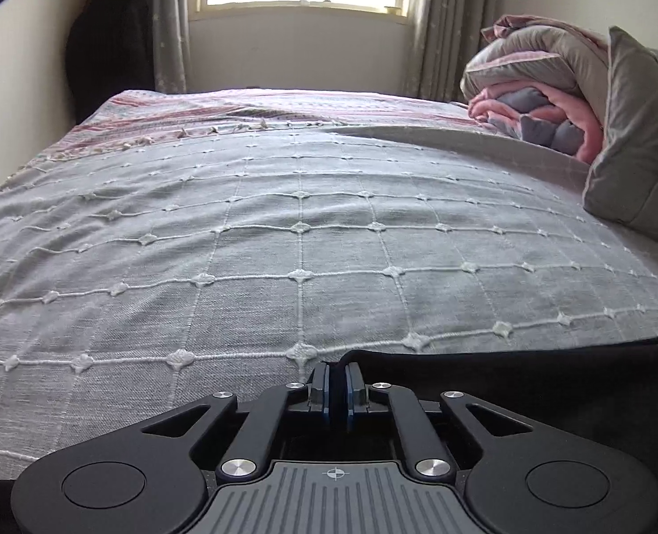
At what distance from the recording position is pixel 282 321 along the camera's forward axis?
8.09 inches

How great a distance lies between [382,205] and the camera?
0.346 metres

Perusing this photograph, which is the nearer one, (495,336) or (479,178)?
(495,336)

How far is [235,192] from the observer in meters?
0.352

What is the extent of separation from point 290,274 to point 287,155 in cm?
28.1

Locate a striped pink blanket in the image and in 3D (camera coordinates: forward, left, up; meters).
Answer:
[248,108], at (0.710, 0.192, 0.378)

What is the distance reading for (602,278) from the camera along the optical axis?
0.902 ft

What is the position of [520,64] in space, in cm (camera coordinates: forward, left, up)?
(64.8, -49.6, 54.9)

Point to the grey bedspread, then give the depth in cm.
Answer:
(292, 233), 28.9 cm

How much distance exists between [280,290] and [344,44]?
2174 mm

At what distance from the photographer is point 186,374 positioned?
0.167m

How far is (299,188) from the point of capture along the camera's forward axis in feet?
1.200

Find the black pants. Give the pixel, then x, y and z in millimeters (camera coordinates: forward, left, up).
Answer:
(559, 384), at (150, -134, -66)

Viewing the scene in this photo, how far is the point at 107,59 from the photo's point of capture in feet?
3.999

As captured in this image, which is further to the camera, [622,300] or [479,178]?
[479,178]

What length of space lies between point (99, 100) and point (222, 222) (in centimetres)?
179.6

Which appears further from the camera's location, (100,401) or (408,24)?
(408,24)

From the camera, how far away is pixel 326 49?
5.971 feet

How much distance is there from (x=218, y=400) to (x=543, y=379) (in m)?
0.169

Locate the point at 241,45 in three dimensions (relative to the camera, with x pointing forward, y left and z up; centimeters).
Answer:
(170.2, 55.5, 141.4)
